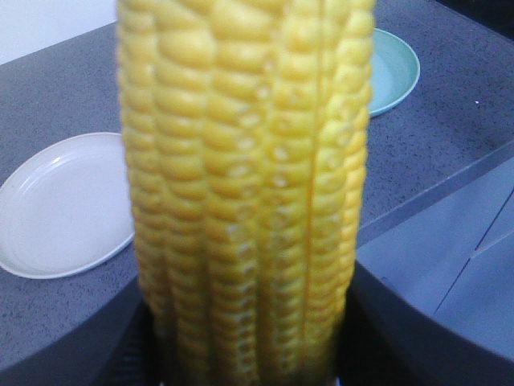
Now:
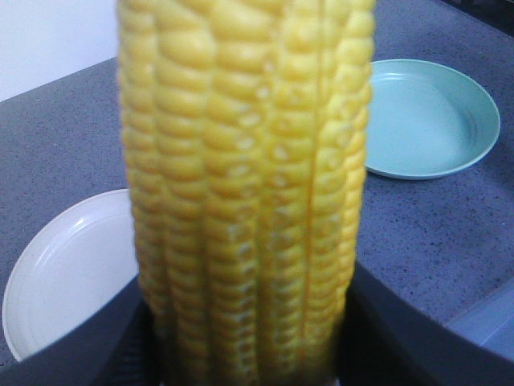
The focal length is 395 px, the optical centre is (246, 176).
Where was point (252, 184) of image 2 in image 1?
moved
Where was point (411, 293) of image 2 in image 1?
hidden
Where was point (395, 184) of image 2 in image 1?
hidden
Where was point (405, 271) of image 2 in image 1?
hidden
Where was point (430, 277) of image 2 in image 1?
hidden
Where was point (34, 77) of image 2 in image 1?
[21, 47]
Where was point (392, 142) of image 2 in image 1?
hidden
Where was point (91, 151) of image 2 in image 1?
[69, 107]
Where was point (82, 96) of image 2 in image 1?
[63, 62]
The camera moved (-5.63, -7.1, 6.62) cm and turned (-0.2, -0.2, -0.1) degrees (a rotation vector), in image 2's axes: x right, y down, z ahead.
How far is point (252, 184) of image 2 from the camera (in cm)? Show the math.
Same point in image 1: it moved, so can't triangulate
Estimated depth ≈ 7.0 cm
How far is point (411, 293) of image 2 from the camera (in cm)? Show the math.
Same point in image 1: hidden, so can't triangulate
Estimated depth ≈ 35.5 cm
